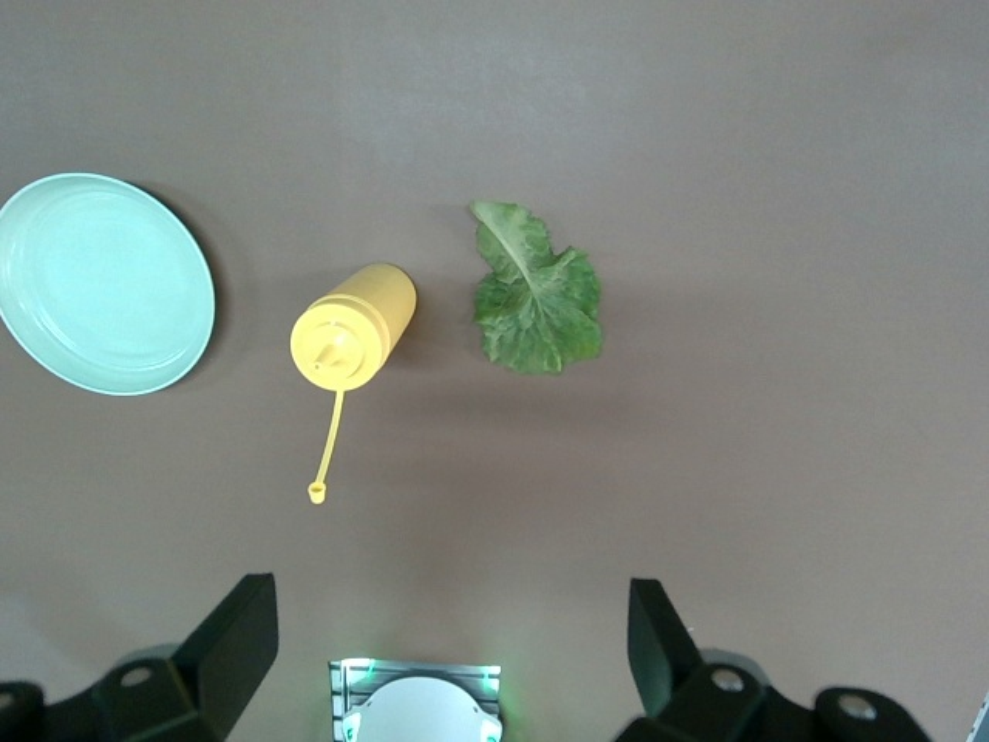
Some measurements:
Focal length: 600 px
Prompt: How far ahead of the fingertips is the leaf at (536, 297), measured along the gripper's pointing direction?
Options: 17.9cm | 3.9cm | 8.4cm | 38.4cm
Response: 38.4cm

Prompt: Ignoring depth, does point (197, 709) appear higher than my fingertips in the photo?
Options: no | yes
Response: no

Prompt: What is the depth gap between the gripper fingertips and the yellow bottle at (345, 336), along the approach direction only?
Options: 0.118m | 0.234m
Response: 0.234m

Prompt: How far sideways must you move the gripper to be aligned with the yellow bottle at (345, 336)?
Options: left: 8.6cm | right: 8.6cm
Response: left: 8.6cm

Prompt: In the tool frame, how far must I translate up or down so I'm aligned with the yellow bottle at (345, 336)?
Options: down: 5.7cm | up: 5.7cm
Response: up: 5.7cm

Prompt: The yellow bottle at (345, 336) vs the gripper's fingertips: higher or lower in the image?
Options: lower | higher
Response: higher

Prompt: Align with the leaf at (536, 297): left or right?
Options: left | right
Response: right

